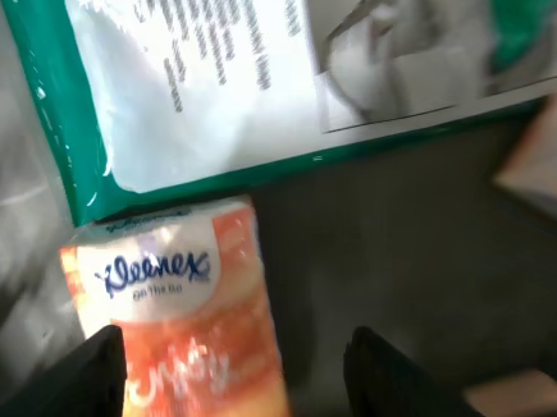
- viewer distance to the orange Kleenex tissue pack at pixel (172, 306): 10.5 centimeters.
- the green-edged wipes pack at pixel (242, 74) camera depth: 10.9 centimeters.
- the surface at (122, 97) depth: 10.6 centimeters.
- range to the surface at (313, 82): 11.3 centimeters.
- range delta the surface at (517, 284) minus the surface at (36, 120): 3.1 centimeters.
